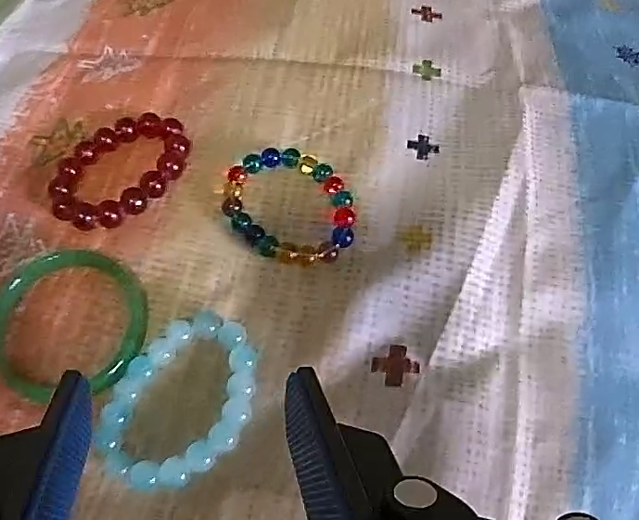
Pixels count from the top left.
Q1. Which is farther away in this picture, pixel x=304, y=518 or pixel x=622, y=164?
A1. pixel x=622, y=164

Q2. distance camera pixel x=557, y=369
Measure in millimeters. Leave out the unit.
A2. 225

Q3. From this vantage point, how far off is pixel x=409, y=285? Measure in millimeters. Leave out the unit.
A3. 243

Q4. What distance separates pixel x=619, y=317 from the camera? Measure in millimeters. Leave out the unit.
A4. 237

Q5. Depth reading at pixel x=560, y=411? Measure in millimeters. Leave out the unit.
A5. 215

